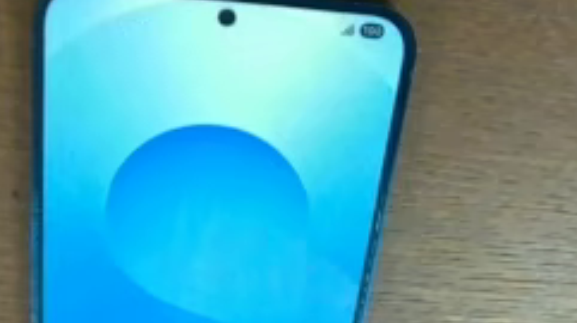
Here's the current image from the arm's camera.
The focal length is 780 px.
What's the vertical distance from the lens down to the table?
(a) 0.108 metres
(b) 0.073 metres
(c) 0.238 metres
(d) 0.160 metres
d
